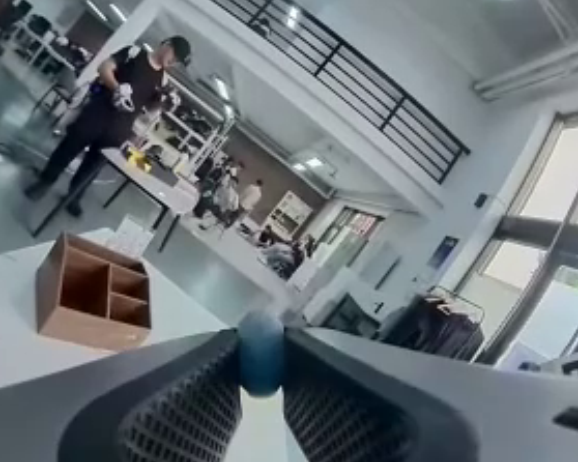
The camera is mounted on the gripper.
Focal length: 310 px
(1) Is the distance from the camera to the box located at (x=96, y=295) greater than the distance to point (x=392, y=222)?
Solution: no
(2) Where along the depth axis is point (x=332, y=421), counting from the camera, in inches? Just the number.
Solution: 3.3
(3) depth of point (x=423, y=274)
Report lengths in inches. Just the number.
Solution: 157.8
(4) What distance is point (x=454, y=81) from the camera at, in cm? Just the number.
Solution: 452.8
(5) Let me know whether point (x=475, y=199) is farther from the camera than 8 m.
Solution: no
